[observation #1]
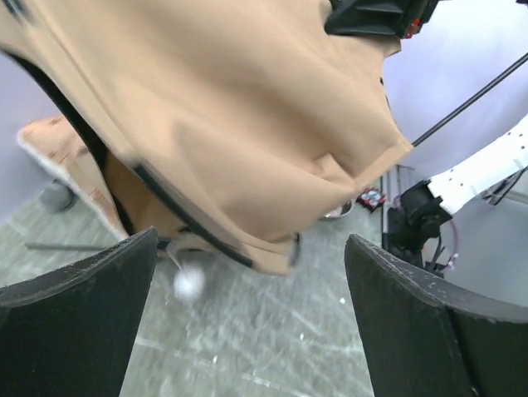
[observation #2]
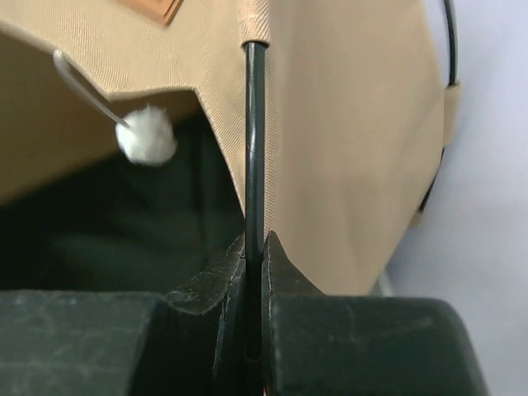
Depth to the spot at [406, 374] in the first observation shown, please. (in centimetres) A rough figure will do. The camera is 8 cm from the spot at [406, 374] in the first observation shown.
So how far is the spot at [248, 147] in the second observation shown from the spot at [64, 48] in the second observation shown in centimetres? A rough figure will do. That's roughly 11 cm.
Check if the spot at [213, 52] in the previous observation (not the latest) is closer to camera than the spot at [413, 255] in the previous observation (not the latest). yes
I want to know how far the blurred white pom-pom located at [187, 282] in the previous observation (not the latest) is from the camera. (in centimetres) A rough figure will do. That's 56 cm.
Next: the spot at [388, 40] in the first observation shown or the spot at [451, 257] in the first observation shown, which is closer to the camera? The spot at [388, 40] in the first observation shown, I think.
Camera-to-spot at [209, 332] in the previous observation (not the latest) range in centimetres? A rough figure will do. The spot at [209, 332] in the previous observation (not the latest) sits about 50 cm away.
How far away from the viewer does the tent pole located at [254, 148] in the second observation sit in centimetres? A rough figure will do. The tent pole located at [254, 148] in the second observation sits about 11 cm away.
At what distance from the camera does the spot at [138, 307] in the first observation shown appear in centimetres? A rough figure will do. It's about 13 cm away.
